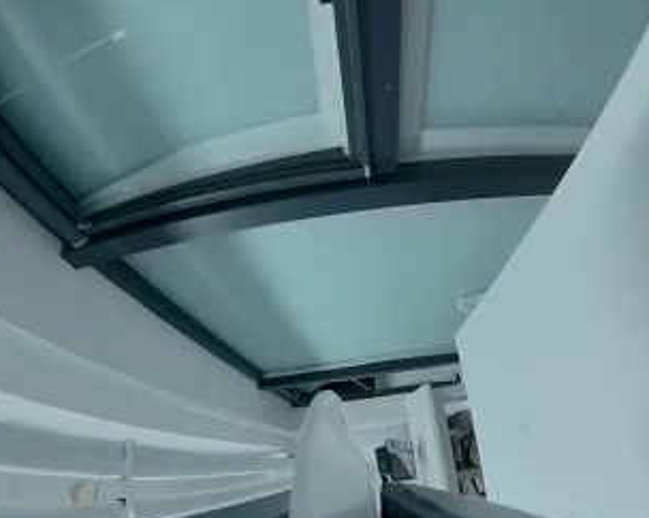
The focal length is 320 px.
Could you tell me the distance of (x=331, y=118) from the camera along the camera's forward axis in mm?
704

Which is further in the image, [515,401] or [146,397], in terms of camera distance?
[146,397]

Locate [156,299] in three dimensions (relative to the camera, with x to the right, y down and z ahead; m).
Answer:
(-0.650, 0.136, 1.198)

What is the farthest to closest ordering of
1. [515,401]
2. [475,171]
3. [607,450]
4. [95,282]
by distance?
[95,282] > [475,171] > [515,401] > [607,450]

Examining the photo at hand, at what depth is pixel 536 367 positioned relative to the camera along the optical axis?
0.345 metres

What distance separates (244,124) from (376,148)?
0.945 ft

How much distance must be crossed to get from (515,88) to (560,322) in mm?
591

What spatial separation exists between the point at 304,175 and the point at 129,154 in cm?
41.3

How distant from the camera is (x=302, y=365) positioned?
2.097 metres

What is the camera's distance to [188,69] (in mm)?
592

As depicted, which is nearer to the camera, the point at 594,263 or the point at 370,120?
the point at 594,263

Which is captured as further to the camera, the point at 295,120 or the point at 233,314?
the point at 233,314

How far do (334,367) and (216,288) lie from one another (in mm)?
1168

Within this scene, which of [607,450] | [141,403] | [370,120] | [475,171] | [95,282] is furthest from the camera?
[141,403]

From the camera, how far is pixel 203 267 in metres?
1.107

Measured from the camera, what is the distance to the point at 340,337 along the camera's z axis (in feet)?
5.728

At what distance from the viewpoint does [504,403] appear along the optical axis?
440 millimetres

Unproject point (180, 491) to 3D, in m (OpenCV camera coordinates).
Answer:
(-0.772, 1.120, 1.309)

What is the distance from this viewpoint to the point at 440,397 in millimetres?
1118

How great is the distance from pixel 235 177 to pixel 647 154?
0.750 metres

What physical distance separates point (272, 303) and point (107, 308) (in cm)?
62.7

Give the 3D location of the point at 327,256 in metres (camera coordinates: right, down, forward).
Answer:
(0.010, -0.008, 1.113)

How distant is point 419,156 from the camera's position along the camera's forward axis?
770mm
